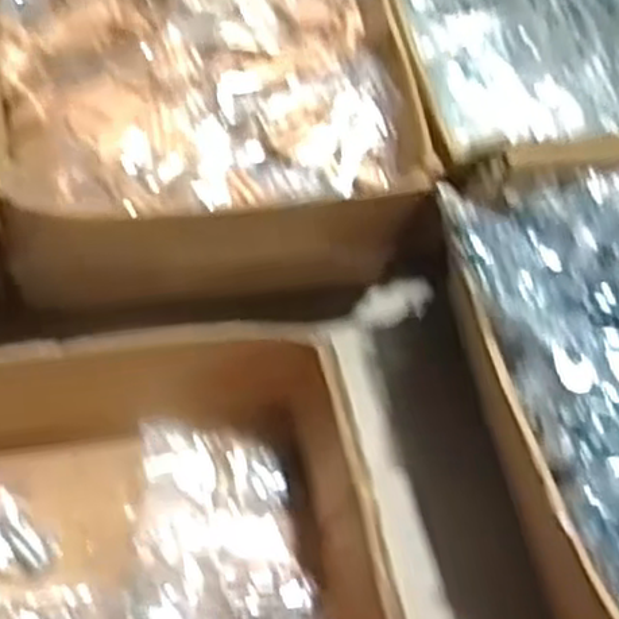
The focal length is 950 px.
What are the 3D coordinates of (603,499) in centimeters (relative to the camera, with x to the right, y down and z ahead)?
(13.4, 8.6, 47.2)

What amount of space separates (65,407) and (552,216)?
0.976ft

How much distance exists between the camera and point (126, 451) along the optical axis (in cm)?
52.7

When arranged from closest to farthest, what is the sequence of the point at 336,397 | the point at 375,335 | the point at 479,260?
the point at 336,397, the point at 479,260, the point at 375,335

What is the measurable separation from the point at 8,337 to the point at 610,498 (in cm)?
35.4

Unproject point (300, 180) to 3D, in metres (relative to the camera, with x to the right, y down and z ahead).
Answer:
(-0.006, -0.080, 0.582)

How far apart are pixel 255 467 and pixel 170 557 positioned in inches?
2.53

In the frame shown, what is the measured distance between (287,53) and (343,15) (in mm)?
60

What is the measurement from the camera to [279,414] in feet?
1.75

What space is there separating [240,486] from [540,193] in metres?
0.24

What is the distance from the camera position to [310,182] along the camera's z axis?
58.3 cm

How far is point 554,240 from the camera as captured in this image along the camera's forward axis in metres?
0.56

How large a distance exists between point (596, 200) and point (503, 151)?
2.39 inches

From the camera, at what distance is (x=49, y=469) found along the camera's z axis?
51.5 cm

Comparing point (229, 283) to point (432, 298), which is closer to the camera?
point (229, 283)

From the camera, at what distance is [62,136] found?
0.55 m

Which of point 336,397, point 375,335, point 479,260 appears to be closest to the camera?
point 336,397

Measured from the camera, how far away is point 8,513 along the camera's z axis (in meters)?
0.49

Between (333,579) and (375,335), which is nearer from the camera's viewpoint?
(333,579)

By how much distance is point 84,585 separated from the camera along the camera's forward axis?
0.48 m

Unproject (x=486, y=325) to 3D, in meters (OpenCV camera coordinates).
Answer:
(0.090, 0.007, 0.511)

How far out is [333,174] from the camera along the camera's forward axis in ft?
1.92
